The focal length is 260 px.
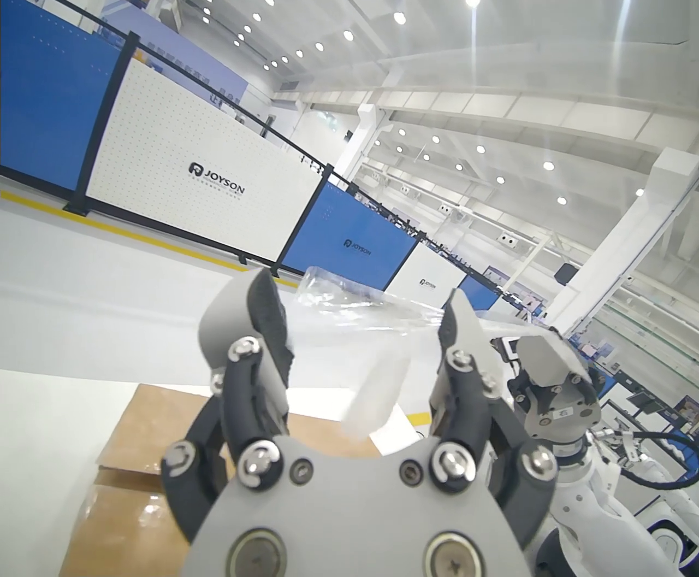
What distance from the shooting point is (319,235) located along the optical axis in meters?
2.601

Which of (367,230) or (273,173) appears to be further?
(367,230)

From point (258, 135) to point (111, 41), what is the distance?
0.934m

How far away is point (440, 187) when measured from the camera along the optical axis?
8583mm

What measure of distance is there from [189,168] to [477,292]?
4.295m

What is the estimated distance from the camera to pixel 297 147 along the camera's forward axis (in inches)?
81.50

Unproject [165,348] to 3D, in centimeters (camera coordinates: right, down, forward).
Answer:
(-91.1, 28.5, 120.6)

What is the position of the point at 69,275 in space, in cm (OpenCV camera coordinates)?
(-142.1, -6.3, 120.2)

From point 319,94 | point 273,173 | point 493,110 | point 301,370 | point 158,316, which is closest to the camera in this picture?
point 158,316

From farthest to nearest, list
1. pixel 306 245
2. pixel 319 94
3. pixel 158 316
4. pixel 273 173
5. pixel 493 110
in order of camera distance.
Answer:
pixel 319 94, pixel 493 110, pixel 306 245, pixel 273 173, pixel 158 316

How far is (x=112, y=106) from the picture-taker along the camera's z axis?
1.445 meters

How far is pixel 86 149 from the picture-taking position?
4.889 ft

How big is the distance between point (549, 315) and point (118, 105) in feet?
26.259

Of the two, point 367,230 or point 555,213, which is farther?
point 555,213

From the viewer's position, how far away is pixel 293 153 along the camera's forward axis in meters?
2.143

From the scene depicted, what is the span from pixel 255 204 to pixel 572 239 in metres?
8.202

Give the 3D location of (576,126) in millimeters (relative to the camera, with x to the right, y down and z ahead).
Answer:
(4673, -3447, 5165)

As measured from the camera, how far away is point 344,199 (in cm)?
250.7

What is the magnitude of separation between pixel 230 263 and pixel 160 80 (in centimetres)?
130.8

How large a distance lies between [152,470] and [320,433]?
19.4cm

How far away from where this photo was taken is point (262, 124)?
189.2cm

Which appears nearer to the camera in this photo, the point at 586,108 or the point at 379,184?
the point at 586,108

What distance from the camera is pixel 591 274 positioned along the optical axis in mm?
5815
